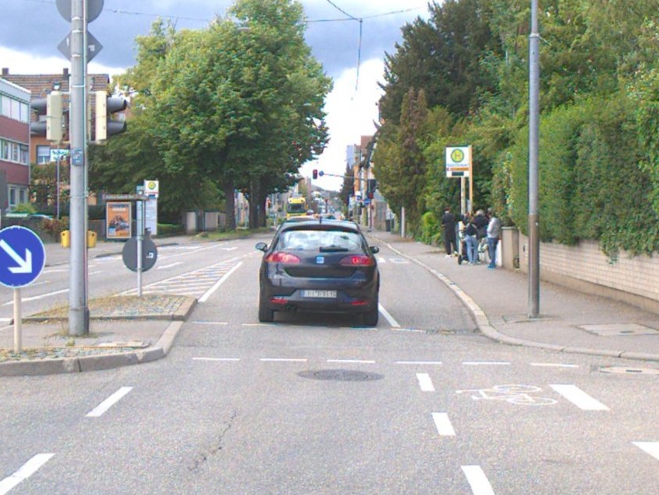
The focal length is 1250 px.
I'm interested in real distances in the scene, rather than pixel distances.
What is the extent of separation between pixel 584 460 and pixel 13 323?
39.9 feet

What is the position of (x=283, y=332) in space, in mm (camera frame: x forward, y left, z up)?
(16648, 608, -1072)

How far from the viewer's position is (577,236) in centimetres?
2355

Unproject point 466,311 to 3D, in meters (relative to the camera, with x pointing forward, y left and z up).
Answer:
(20.80, -2.27, -1.02)

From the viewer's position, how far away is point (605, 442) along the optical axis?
8741mm

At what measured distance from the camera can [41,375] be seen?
12.0 metres

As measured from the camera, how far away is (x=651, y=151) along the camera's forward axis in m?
17.0

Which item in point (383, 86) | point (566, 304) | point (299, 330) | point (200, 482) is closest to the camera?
point (200, 482)

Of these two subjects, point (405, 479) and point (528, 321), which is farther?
point (528, 321)

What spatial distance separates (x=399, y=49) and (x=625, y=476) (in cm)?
6812

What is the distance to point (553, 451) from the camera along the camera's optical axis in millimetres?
8411

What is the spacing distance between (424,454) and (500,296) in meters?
15.4

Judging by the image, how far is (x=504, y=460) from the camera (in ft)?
26.5

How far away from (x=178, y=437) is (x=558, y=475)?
2.68 metres

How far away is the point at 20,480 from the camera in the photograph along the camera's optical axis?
7446 millimetres

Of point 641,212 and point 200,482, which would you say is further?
point 641,212

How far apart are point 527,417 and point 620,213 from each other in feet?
34.2

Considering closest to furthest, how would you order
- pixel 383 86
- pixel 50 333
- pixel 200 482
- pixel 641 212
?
pixel 200 482, pixel 50 333, pixel 641 212, pixel 383 86

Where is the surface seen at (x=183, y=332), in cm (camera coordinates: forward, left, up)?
(1597, 186, -104)

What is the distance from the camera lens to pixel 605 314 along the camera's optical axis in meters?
18.7

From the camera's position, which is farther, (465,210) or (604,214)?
(465,210)

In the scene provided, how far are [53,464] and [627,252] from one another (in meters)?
13.9

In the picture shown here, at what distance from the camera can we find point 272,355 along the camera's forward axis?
13849mm
